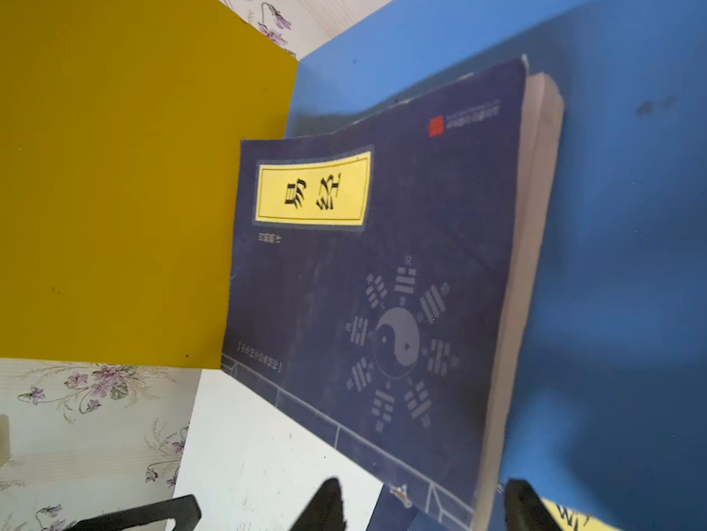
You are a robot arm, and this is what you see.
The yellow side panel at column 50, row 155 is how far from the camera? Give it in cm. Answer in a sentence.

The estimated depth of the yellow side panel at column 50, row 155 from the camera is 20 centimetres.

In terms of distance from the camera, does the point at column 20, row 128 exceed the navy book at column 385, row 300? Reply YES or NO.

YES

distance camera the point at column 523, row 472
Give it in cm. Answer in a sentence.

The distance between the lens and the point at column 523, row 472 is 10 centimetres.

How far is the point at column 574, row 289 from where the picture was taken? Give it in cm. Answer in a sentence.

Along the camera's viewing axis, the point at column 574, row 289 is 10 centimetres out.

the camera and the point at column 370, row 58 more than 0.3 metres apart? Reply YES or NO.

NO

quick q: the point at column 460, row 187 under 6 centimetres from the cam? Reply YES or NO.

NO

